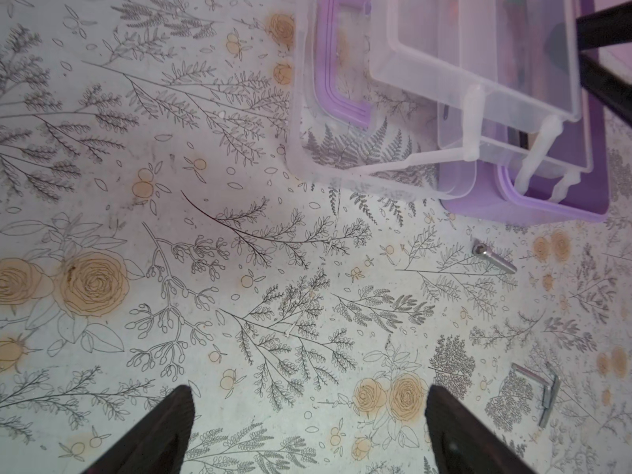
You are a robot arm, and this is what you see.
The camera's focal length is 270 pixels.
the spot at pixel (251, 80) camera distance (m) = 0.225
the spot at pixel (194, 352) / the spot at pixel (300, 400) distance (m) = 0.089
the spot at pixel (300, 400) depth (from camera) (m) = 0.206
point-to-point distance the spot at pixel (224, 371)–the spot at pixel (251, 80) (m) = 0.217
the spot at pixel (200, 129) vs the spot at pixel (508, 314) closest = spot at pixel (200, 129)
